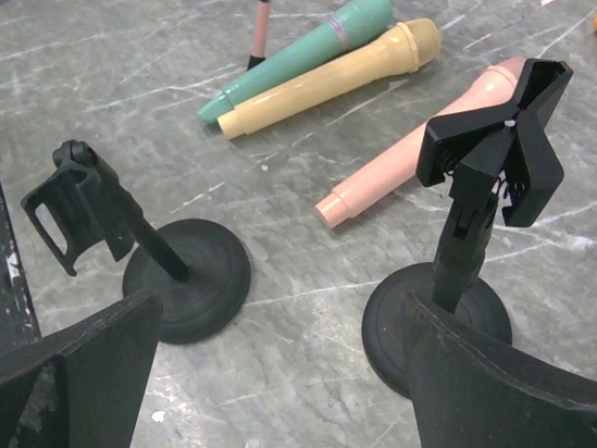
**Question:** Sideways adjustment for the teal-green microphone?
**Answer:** right: 0.077 m

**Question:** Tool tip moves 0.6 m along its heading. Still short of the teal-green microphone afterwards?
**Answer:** no

